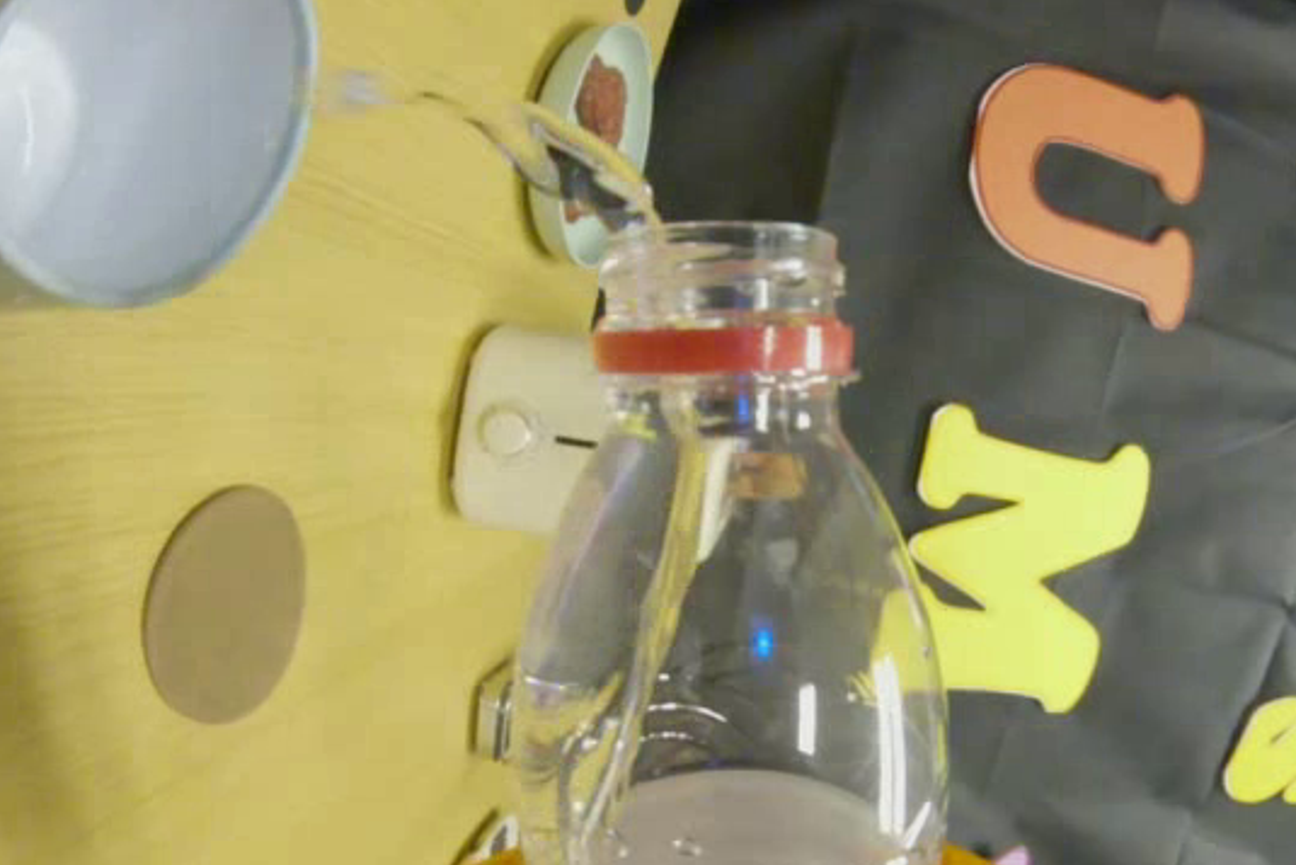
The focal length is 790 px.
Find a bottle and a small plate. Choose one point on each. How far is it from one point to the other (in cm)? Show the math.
Bottle: at (730, 749), depth ≈ 8.8 cm
Small plate: at (611, 42), depth ≈ 43.4 cm
Gap in the image plane ≈ 42.3 cm
Depth gap = 43.4 - 8.8 = 34.6 cm
Total distance = sqrt(gap in the image plane^2 + depth gap^2) = sqrt(42.3^2 + 34.6^2) = 54.6 cm
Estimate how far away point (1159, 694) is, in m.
0.910
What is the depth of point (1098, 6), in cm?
66.4
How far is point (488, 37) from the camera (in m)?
0.322
